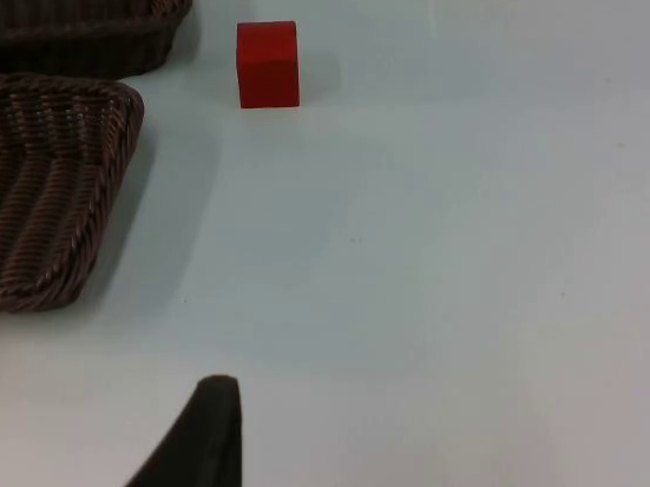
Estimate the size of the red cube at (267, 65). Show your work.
True size ≈ 6.6 cm
Edges: (266, 22), (269, 106)
Size in the image = √((269 − 266)² + (106 − 22)²) = 84 px
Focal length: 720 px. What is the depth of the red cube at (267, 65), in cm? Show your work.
Distance = focal length × true size / size in the image = 720 × 6.6 / 84 = 56.6 cm
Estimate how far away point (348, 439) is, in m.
0.41
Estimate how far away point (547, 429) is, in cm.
40.4
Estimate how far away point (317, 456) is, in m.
0.40
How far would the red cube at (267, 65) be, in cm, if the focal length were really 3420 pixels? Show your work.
Distance = focal length × true size / size in the image = 3420 × 6.6 / 84 = 268.7 cm
